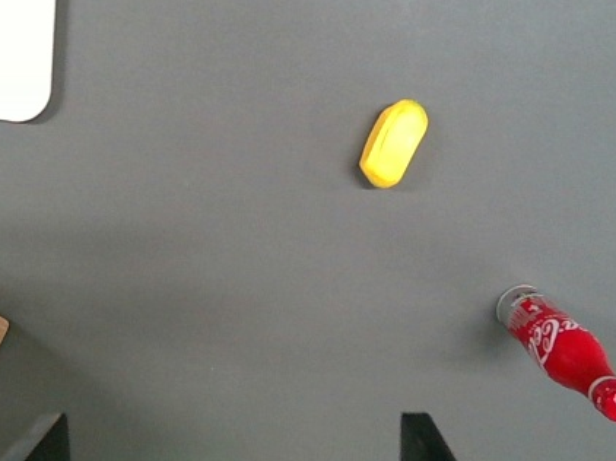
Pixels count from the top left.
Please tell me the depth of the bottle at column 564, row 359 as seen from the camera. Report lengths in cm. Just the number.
48.2

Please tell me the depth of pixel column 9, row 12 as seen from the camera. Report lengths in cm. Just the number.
49.4

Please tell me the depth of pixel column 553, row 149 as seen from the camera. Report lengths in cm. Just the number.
56.4

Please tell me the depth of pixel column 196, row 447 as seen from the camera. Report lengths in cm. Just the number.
62.8

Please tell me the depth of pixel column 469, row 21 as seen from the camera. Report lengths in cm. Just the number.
52.6

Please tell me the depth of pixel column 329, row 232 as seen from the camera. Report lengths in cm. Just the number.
57.1

